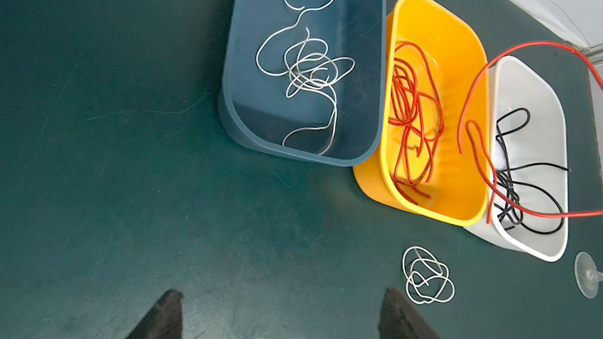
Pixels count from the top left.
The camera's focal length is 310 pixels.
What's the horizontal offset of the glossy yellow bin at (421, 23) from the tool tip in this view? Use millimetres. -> Probably 184 mm right.
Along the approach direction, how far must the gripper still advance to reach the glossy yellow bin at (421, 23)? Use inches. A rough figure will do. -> Close to 14 in.
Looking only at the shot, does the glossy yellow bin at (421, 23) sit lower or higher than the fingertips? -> In the shot, the glossy yellow bin at (421, 23) appears higher than the fingertips.
